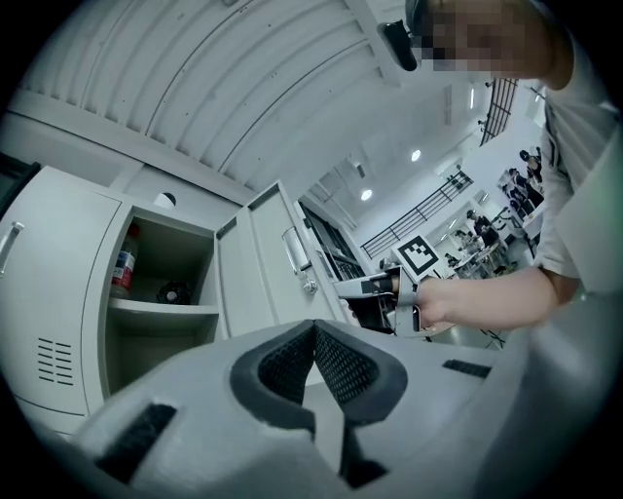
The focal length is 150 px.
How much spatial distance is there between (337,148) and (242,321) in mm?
1454

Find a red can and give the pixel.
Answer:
[123, 260]

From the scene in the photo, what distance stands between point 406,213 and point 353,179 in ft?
9.00

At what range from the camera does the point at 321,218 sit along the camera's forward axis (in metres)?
5.05

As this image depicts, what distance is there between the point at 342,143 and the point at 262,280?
1.40 meters

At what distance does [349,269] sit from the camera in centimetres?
401.9

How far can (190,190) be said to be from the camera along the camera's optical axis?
36.57 inches

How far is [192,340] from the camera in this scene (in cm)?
42.5

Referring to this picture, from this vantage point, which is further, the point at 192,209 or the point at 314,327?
the point at 192,209

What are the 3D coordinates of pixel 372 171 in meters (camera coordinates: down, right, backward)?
(-2.618, 2.064, -4.393)

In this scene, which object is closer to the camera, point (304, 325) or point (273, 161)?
point (304, 325)

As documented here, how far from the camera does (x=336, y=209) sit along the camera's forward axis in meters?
5.27

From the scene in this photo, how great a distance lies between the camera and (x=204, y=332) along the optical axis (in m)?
0.37

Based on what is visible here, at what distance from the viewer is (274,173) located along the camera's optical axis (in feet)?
4.63

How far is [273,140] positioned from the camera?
1.12 m

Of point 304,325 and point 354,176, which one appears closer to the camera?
point 304,325

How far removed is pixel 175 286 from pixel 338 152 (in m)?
1.46

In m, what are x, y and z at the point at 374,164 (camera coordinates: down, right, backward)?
(-2.766, 2.069, -4.195)
